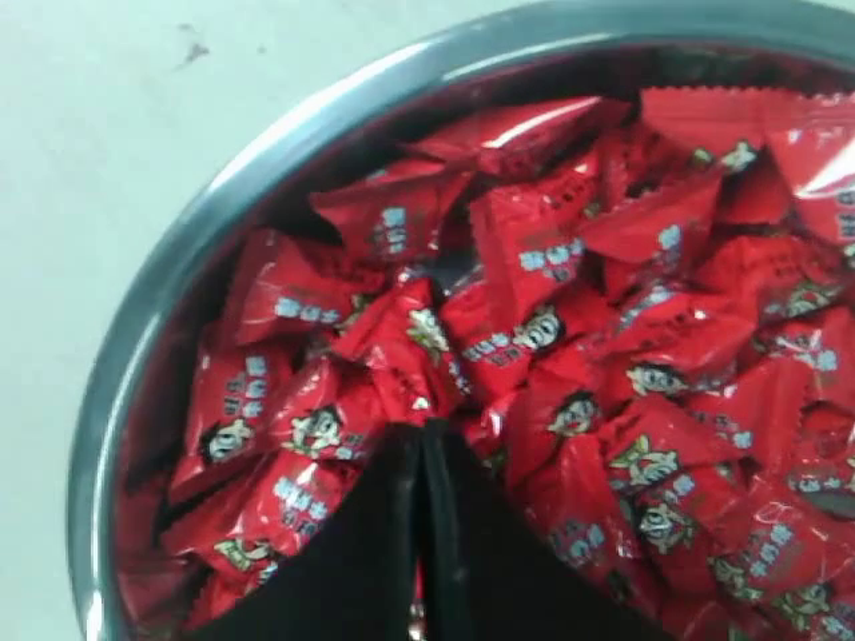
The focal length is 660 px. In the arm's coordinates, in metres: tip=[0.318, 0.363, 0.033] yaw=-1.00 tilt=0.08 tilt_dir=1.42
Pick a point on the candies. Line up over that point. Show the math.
Candies: at (601, 267)
Where the gripper would land: (425, 423)
Gap right in the picture ≈ 0.035 m
Gap up in the picture ≈ 0.031 m
Picture right, in the arm's axes = (cos(yaw), sin(yaw)) = (cos(-1.00), sin(-1.00)) = (0.540, -0.841)
Picture up, in the arm's axes = (-sin(yaw), cos(yaw)) = (0.841, 0.540)
Move = gap right × picture right + gap up × picture up = 0.035 × (0.540, -0.841) + 0.031 × (0.841, 0.540) = (0.045, -0.013) m
Goal = tip + move = (0.318, 0.363) + (0.045, -0.013) = (0.363, 0.350) m
Length of the move = √(0.045² + (-0.013)²) = 0.047 m
Lined up before the move (within 0.02 m)? 0.047 ≥ 0.02, so no
